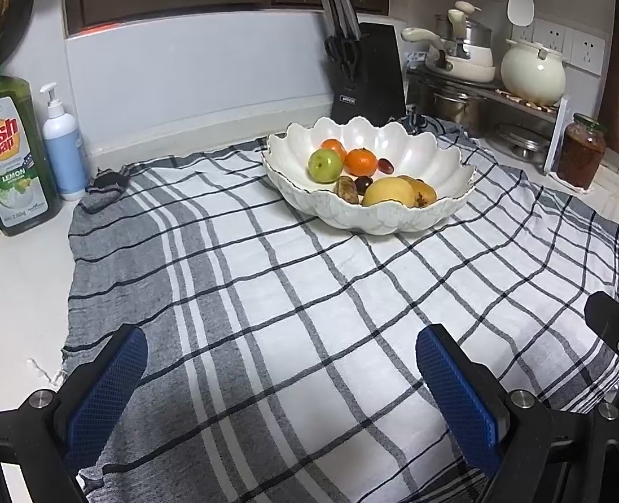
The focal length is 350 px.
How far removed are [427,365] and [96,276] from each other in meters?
0.342

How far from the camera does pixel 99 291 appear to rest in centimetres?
30.5

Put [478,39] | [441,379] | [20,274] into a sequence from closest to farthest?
[441,379] < [20,274] < [478,39]

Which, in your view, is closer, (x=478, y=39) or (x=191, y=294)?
(x=191, y=294)

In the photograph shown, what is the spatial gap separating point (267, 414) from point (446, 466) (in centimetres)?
14.0

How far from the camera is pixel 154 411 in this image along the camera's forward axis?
22.1 centimetres

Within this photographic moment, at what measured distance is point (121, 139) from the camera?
509 millimetres

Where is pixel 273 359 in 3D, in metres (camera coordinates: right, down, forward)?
(-0.028, 0.087, 0.271)

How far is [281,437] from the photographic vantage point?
218 mm

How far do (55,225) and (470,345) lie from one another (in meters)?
0.531

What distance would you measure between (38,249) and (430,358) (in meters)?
0.466

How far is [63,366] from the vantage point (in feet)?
0.768

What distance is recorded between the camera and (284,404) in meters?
0.239

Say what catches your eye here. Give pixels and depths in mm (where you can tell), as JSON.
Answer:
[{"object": "knife block", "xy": [368, 71], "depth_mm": 595}, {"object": "dish soap bottle", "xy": [5, 151], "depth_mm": 308}, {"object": "checked cloth", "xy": [314, 327], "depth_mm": 299}, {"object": "brownish pear", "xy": [421, 191], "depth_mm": 413}, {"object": "yellow fruit", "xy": [390, 192]}, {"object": "jar", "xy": [580, 151]}]

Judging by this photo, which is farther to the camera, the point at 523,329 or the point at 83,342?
the point at 523,329

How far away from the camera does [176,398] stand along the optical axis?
23.3cm

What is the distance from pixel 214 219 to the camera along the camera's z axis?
1.379 feet

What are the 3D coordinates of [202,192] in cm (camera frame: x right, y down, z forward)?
(-15.1, -8.4, 47.3)
